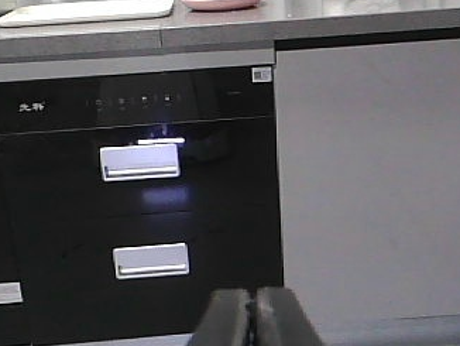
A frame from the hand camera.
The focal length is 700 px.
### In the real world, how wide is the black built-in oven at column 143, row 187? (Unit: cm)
approximately 57.1 centimeters

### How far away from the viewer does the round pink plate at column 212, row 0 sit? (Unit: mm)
approximately 1532 millimeters

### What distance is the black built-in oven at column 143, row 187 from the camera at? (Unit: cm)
approximately 150.2 centimeters

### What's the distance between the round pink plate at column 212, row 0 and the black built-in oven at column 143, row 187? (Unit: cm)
approximately 43.3 centimeters

